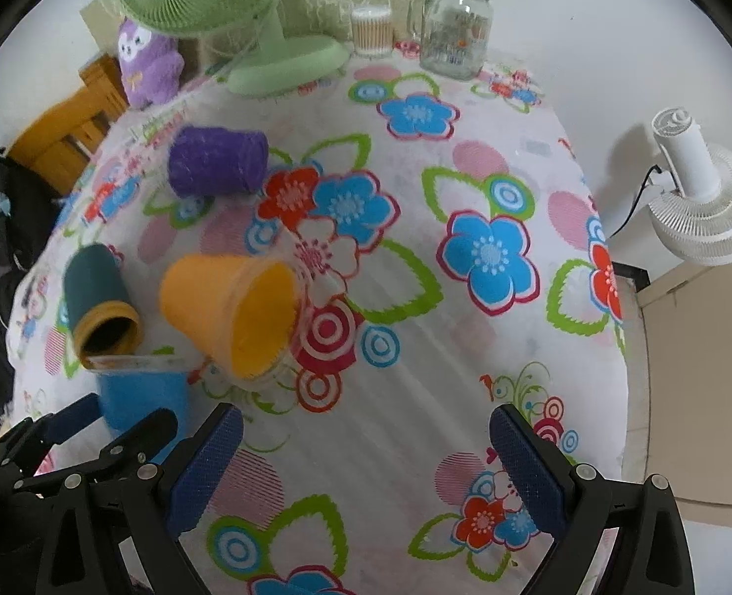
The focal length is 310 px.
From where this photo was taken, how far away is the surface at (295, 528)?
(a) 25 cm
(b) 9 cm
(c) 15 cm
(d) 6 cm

c

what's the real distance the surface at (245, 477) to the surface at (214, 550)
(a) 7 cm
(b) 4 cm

a

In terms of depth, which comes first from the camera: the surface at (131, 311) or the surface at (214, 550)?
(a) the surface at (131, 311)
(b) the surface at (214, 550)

b

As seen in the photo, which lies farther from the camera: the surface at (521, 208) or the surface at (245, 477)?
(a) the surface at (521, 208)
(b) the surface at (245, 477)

a

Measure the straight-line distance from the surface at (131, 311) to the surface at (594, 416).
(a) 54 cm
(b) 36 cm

b

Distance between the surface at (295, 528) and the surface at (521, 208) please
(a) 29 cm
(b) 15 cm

a

